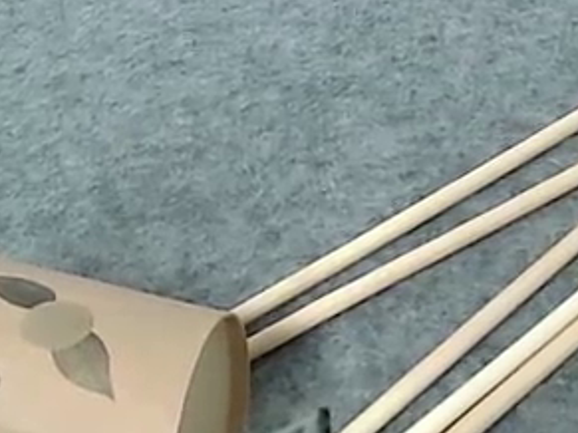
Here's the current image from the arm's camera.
- Would you say the surface at (191, 275) sits under 10 cm away from the camera?
- no
- Tell me the distance from the viewpoint to the surface at (565, 332). Measure in centimeters. No need to be exact.
- 21 cm
- Who's farther from the camera here, the surface at (320, 221) or the surface at (404, 400)?
- the surface at (320, 221)
- Tell me the distance between the surface at (320, 221) and the surface at (211, 304). Measure in centimeters. No need to be exact.
- 4 cm
- What's the 3D distance the surface at (368, 66) to the surface at (191, 275)? Measure in centimeters. No need to be exact.
- 9 cm
- Please compute the straight-line distance between the surface at (565, 332) and the surface at (557, 24). Measure in centimeters. No need to be exact.
- 12 cm
- Which is further into the scene, the surface at (368, 66) or the surface at (211, 304)?
- the surface at (368, 66)
